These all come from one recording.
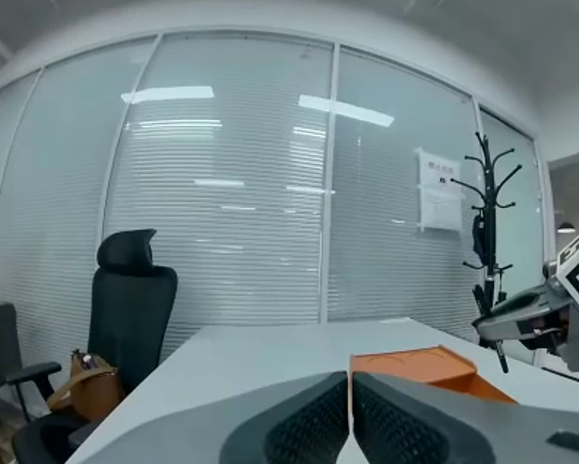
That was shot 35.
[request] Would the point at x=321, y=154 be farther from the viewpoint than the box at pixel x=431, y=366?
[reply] yep
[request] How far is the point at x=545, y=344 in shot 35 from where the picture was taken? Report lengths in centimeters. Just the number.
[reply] 14.0
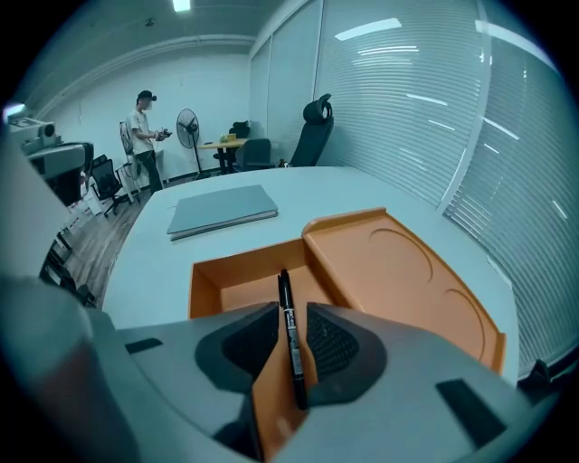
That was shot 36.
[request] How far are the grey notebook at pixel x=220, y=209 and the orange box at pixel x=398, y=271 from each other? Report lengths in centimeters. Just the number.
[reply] 30.5
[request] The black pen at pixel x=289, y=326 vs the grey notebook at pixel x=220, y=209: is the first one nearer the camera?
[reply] yep
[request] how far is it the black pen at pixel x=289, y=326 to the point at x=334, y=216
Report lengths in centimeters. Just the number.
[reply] 12.8
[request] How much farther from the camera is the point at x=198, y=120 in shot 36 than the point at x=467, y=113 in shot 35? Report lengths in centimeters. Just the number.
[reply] 74.2
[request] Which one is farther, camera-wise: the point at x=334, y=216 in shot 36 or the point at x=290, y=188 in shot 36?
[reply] point at x=290, y=188 in shot 36
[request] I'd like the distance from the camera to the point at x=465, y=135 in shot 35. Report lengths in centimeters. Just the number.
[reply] 120.1
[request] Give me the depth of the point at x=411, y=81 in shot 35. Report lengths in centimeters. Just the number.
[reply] 122.9
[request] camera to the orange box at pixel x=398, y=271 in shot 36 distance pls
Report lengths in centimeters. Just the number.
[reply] 11.3
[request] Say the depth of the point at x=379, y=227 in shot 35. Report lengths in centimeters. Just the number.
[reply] 106.9
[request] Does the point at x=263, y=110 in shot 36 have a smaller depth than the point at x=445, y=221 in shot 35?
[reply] nope
